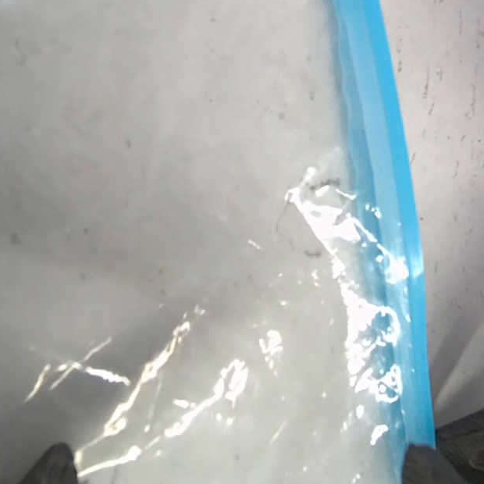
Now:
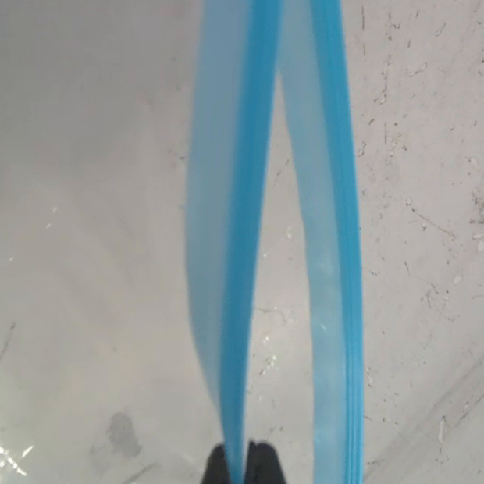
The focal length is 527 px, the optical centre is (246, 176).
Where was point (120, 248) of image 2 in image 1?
[249, 316]
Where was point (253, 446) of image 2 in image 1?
on the gripper
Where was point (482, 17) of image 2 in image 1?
out of view
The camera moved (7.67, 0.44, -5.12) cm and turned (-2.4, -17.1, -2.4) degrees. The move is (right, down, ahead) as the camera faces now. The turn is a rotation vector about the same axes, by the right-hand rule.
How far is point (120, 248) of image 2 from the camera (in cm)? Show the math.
Match in image 1: (249, 316)
Lens distortion: small, but non-square pixels can throw off triangulation
Estimated depth ≈ 17.0 cm
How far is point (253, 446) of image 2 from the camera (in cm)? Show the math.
Match in image 1: it moves with the camera, so can't triangulate
Estimated depth ≈ 9.1 cm
